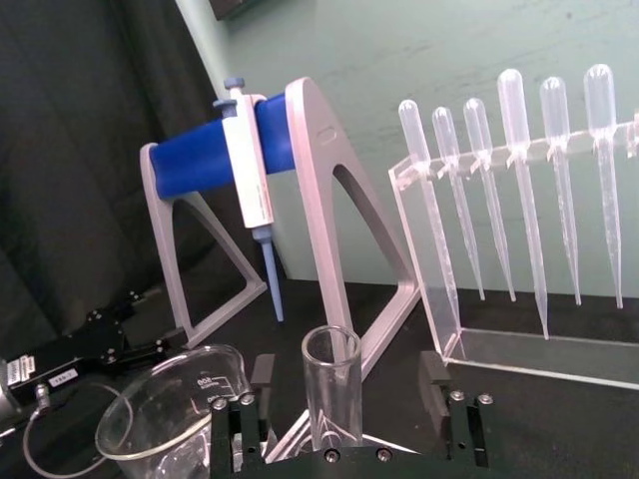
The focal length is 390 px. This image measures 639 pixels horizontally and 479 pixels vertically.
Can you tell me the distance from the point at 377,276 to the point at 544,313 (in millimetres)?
668

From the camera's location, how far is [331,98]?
0.801 meters

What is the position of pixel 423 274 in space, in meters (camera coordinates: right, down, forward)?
(0.088, 0.029, 0.331)

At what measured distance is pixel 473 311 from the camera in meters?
0.404

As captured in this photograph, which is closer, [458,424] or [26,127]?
[458,424]

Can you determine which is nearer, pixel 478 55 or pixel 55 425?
pixel 55 425

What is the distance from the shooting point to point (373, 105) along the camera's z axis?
0.755m

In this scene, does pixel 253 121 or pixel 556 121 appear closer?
pixel 556 121

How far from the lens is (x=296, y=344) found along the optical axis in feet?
1.616

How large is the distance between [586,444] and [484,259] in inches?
22.26

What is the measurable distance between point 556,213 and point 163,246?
24.65 inches

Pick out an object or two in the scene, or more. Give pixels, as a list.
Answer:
- tube [332, 384]
- beaker [175, 409]

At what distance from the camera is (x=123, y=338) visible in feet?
1.250

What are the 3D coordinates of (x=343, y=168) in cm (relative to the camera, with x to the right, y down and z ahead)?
(2.4, -6.9, 37.6)

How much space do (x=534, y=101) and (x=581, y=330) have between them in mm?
402

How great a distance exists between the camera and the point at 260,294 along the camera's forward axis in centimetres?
66.1

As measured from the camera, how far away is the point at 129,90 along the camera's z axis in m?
0.809

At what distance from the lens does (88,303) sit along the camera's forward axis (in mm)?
782
